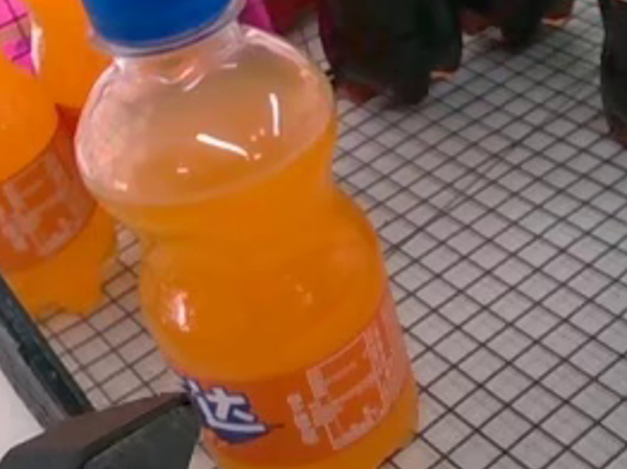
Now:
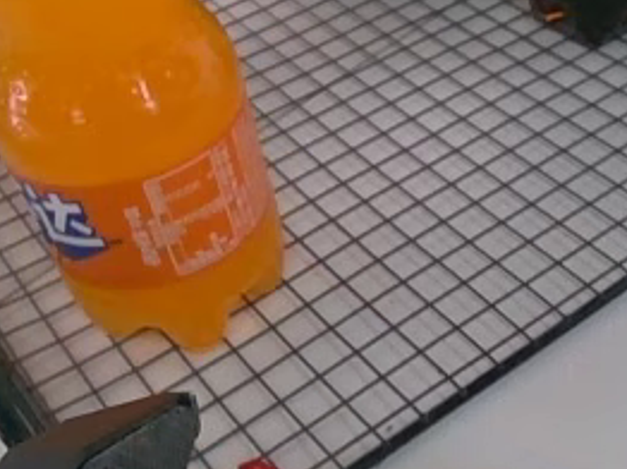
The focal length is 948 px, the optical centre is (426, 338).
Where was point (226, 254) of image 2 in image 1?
[376, 424]
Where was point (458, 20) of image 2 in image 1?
[539, 149]
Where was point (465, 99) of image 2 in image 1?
[561, 229]
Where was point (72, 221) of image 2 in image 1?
[235, 410]
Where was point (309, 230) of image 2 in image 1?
[433, 378]
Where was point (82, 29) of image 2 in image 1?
[250, 240]
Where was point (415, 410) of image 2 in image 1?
out of view
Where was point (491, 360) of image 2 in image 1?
out of view
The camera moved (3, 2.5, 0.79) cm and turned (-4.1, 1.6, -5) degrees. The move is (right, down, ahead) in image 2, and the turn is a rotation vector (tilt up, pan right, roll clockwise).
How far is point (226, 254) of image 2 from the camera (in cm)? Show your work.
In image 1: (376, 424)
Lens distortion: small
Without the rotation = (376, 424) rotated by (4.1, -1.6, 5) degrees = (345, 350)
Parallax in x = 345 - 226 = 119 px
Pixels from centre = 345 - 426 = -81 px
Depth = (focal length * move right - pixels from centre * move ahead) / parallax = (948 * 3 - (-81) * 0.79) / 119 = (2844 - (-63.99)) / 119 = 2907.99 / 119 = 24.4 cm
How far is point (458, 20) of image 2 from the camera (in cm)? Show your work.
In image 1: (539, 149)
Lens distortion: small
Without the rotation = (539, 149) rotated by (4.1, -1.6, 5) degrees = (533, 88)
Parallax in x = 533 - 458 = 75 px
Pixels from centre = 533 - 426 = 107 px
Depth = (focal length * move right - pixels from centre * move ahead) / parallax = (948 * 3 - 107 * 0.79) / 75 = (2844 - 84.53) / 75 = 2759.47 / 75 = 36.8 cm
